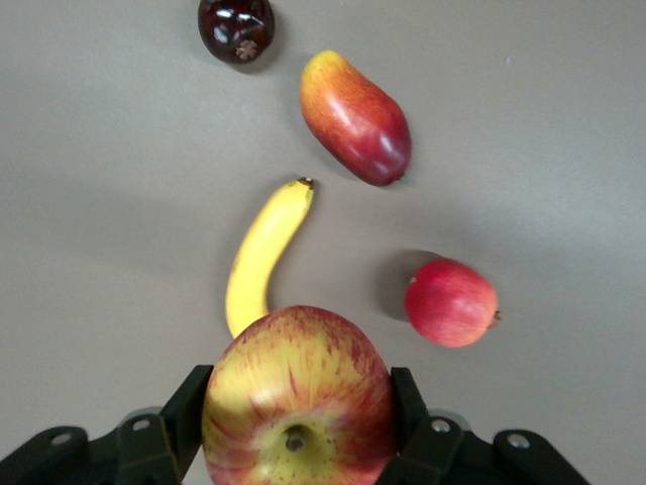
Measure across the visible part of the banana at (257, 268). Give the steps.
True size ≈ 15.8 cm
Opposite edges: (231, 334), (293, 180)
Size in pixels = sqrt((293 - 231)^2 + (334 - 180)^2) = 166 px
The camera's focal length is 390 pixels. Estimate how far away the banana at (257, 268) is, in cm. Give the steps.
Distance from the camera = focal length * true size / size in pixels = 390 * 15.8 / 166 = 37.1 cm
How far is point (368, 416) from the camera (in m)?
0.125
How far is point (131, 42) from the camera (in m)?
0.347
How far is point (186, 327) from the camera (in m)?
0.408
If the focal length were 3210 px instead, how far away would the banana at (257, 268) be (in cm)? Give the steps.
Distance from the camera = focal length * true size / size in pixels = 3210 * 15.8 / 166 = 305.5 cm
